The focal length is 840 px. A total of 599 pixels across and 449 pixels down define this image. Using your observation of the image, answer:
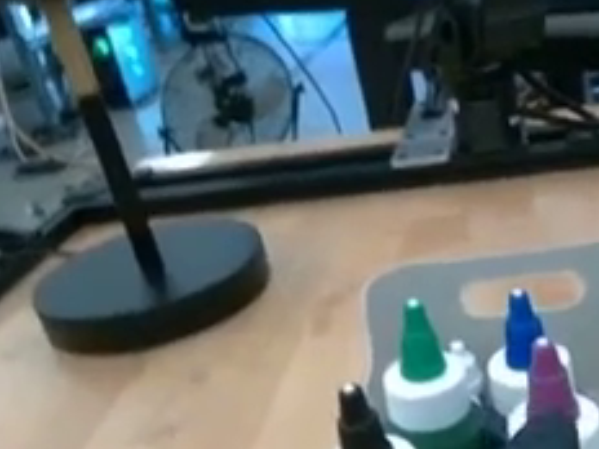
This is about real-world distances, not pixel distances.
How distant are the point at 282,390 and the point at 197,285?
12.2 centimetres

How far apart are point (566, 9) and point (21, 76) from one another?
432.1 centimetres

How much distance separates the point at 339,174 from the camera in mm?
745

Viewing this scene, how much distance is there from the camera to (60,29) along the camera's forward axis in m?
0.56

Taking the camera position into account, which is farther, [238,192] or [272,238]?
[238,192]

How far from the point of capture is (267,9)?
4.051 ft

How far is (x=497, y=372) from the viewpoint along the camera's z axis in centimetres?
27.1

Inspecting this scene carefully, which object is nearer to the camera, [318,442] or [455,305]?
[455,305]

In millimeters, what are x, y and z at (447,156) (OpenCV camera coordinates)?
(127, -59, 718)

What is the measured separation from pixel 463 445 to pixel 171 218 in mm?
537

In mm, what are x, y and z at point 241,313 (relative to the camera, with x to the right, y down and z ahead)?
(-36, 60, 579)

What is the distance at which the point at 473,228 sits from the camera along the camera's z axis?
62.2cm

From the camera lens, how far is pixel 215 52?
363.4cm

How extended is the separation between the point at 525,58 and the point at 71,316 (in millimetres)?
602

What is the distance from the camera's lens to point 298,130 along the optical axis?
11.420 feet

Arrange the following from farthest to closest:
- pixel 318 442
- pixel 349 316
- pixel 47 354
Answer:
1. pixel 47 354
2. pixel 349 316
3. pixel 318 442

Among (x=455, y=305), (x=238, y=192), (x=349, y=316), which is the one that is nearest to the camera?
(x=455, y=305)

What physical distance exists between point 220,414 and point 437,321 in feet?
0.48

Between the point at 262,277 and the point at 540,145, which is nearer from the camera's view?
the point at 262,277

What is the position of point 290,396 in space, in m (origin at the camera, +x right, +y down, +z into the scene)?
(-0.004, 0.095, 0.473)

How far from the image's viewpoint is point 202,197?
778 millimetres

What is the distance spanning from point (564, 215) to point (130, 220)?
305 millimetres

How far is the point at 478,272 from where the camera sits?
38.4 cm
